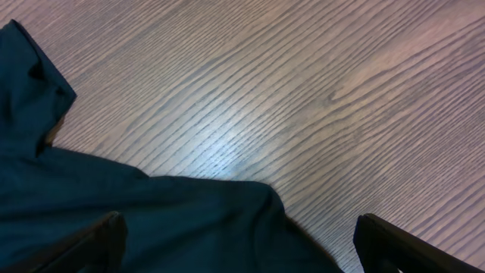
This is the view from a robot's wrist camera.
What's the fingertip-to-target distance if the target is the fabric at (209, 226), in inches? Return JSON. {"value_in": 7.3}
